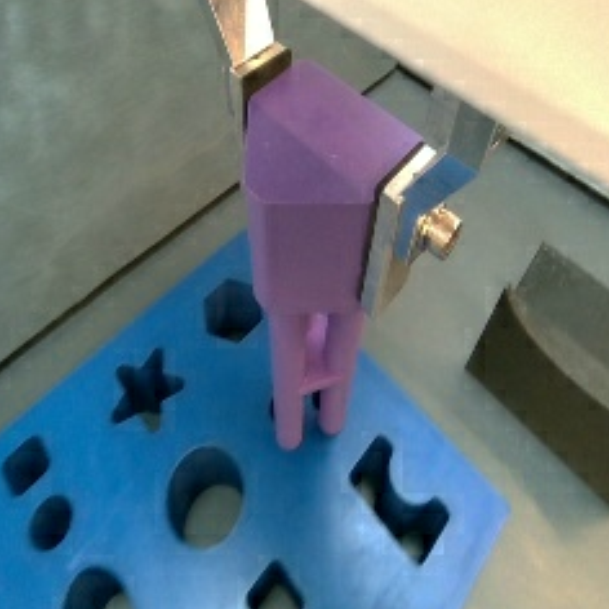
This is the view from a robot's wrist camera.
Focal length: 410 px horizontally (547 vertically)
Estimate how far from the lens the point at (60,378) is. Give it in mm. 309 millimetres
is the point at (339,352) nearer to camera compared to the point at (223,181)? Yes
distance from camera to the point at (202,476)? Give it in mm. 256 millimetres
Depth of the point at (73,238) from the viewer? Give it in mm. 338 millimetres
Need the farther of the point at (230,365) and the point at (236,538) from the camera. The point at (230,365)
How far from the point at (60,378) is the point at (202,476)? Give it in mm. 143 millimetres
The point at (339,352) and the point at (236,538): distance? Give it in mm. 101 millimetres
